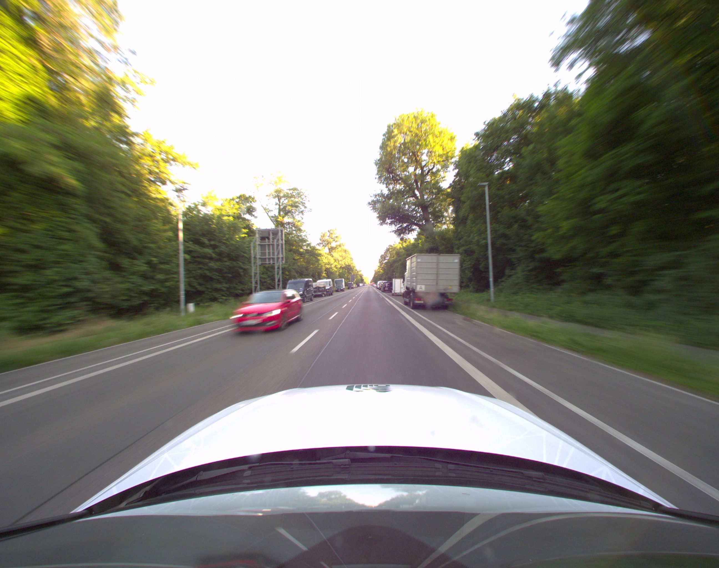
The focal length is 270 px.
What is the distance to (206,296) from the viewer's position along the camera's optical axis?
2383cm

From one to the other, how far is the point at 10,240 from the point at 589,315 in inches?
885

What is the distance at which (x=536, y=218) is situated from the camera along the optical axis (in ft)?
59.9

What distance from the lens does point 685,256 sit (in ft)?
26.6

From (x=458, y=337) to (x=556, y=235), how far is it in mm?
8502

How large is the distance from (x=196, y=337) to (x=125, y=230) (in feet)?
39.3

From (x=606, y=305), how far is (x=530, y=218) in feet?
24.0

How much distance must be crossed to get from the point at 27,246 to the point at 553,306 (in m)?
22.1

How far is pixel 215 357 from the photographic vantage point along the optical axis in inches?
239

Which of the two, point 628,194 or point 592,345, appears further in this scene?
point 628,194

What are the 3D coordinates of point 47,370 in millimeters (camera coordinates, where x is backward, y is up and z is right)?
(-5881, -1900, -6929)

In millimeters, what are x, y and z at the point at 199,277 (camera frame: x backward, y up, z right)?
(-23004, 386, -14152)

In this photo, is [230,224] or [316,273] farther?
[316,273]

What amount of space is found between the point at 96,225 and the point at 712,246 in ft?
89.0

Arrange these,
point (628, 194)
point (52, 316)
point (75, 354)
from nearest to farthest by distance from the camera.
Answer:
point (75, 354) → point (628, 194) → point (52, 316)

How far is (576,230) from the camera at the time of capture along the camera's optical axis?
1163cm

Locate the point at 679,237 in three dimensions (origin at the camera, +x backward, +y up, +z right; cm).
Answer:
(-1026, 168, 1200)

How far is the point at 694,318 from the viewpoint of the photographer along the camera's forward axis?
7708 millimetres

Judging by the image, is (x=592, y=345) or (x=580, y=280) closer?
(x=592, y=345)

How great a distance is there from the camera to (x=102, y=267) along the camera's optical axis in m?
13.0

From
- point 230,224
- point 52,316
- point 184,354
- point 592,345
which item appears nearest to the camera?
point 592,345

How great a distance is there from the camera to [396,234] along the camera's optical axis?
38.9 m

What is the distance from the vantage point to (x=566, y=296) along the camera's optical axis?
43.7 ft
